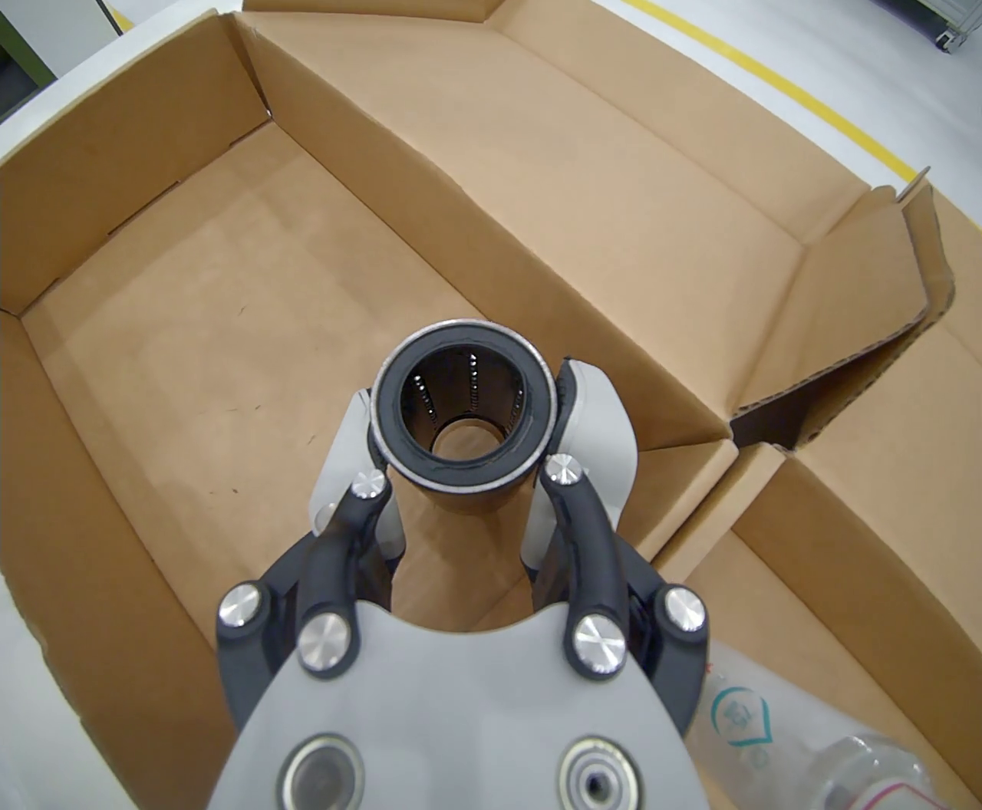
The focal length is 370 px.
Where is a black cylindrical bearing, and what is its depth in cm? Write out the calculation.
Position in the image: (464, 472)
Edges: (370, 406), (558, 406)
Span in the image = 558 − 370 = 188 px
Real span ≈ 5.2 cm
Distance from the camera = focal length × real span / span in the image = 370 × 5.2 / 188 = 10.2 cm
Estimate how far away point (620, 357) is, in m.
0.133
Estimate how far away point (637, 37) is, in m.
0.257
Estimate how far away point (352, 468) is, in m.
0.096
